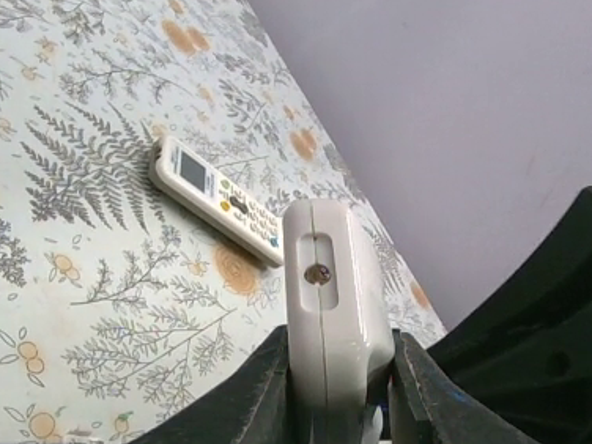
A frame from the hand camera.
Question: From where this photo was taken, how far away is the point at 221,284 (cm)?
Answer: about 44.8 cm

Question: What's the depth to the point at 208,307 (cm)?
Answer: about 42.2 cm

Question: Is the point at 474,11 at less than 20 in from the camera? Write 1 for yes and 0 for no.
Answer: 0

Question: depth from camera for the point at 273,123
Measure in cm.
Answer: about 69.4 cm

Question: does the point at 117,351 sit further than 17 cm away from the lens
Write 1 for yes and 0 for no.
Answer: 1

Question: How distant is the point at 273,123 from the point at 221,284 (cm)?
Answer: about 29.1 cm

